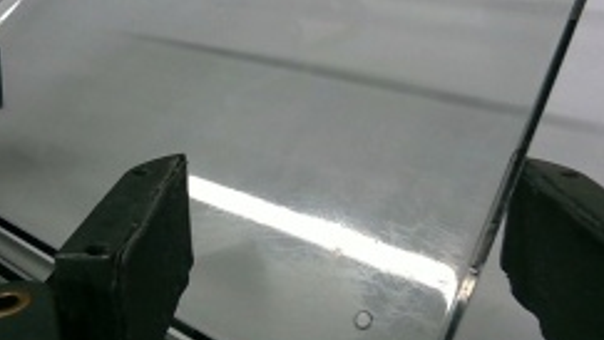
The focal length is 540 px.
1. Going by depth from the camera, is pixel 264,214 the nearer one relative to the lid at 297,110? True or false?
true
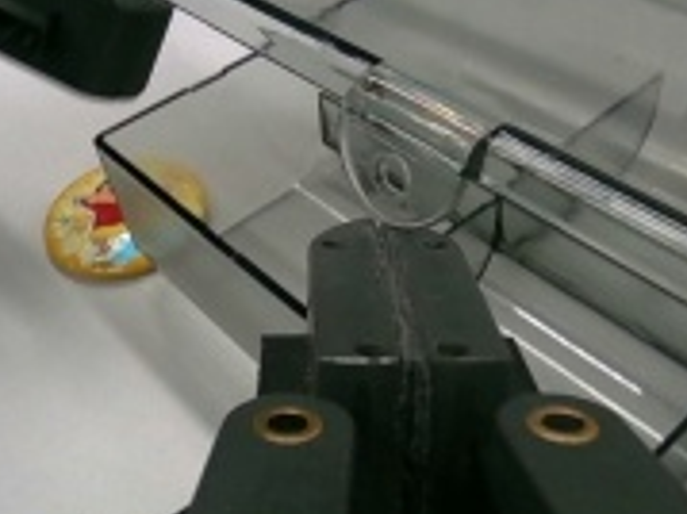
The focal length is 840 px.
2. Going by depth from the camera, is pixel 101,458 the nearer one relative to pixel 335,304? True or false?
false
